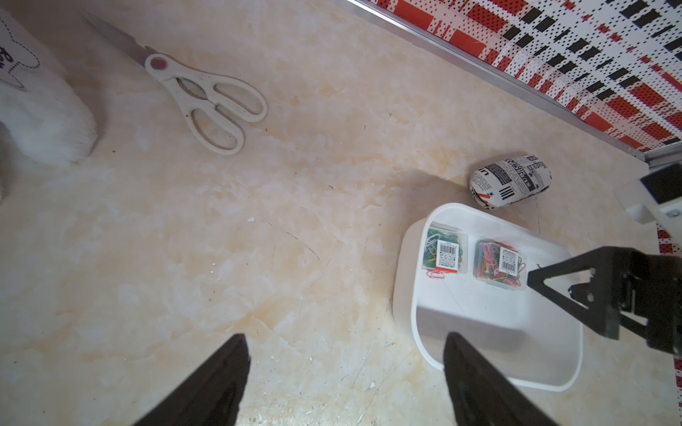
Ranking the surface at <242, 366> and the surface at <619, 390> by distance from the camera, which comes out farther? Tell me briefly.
The surface at <619, 390> sits farther back.

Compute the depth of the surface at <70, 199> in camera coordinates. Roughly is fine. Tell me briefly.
Roughly 22cm.

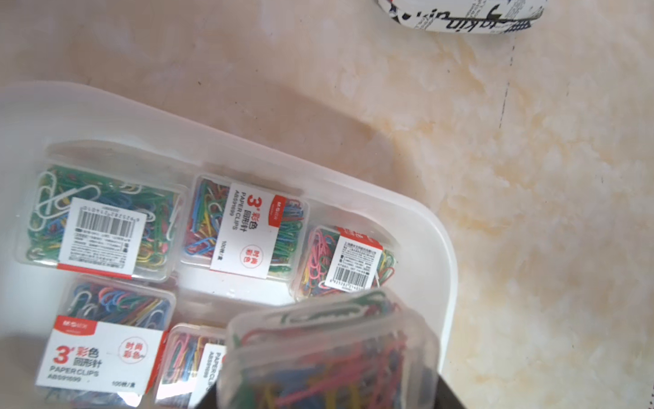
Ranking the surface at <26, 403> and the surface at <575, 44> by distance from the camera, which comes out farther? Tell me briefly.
The surface at <575, 44> sits farther back.

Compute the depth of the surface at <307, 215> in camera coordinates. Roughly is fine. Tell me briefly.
Roughly 19cm.

